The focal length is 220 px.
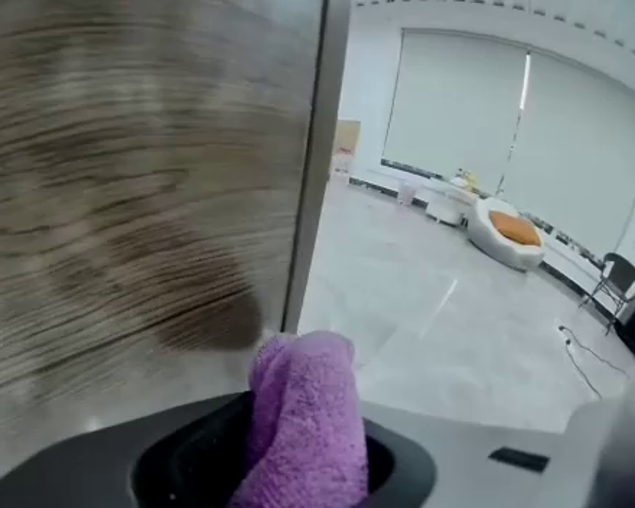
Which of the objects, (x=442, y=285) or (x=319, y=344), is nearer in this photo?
(x=319, y=344)

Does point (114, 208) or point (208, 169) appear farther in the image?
point (208, 169)

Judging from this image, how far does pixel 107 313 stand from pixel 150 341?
0.028 metres

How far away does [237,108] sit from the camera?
0.075 metres

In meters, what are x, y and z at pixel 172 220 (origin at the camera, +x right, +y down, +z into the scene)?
(-0.054, -0.015, 0.071)

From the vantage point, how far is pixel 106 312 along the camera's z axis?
58mm

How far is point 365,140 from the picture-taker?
130.93 inches

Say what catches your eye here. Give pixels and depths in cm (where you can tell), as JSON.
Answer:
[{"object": "wood-grain cabinet door", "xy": [54, 209]}, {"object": "purple cloth", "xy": [305, 461], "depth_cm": 4.7}]

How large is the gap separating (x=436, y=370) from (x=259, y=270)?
0.781 m

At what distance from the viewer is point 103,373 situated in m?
0.061

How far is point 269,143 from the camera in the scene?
0.093 metres

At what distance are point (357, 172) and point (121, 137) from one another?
12.373 feet

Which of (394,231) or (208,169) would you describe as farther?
(394,231)

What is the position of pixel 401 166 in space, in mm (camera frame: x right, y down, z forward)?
(1270, -1301, 3212)

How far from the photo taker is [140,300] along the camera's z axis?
70mm

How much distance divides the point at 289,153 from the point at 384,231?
1.734 m

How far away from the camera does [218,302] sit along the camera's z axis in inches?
4.16

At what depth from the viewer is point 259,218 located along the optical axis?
10.6cm
